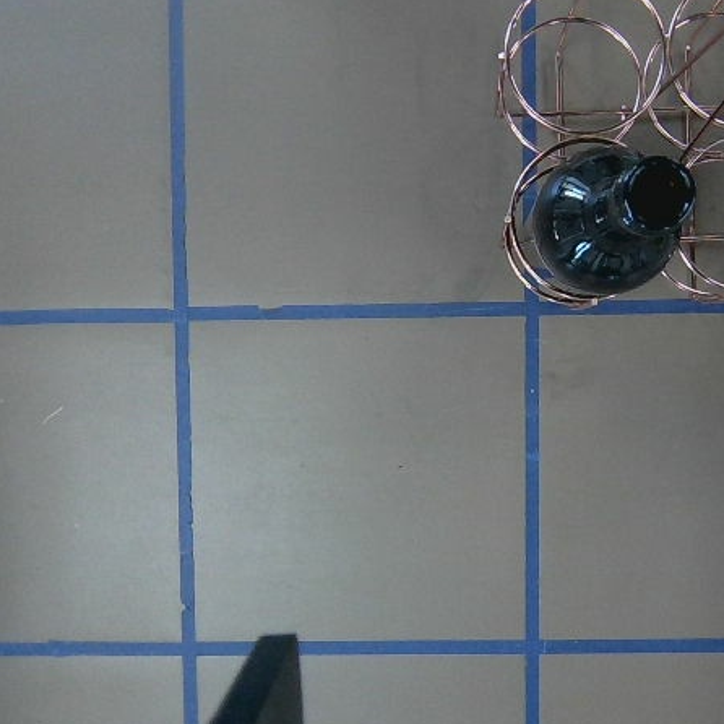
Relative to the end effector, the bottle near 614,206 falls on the right.
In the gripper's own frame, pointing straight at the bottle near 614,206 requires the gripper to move up.
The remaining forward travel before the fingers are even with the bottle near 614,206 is 12.9 cm.
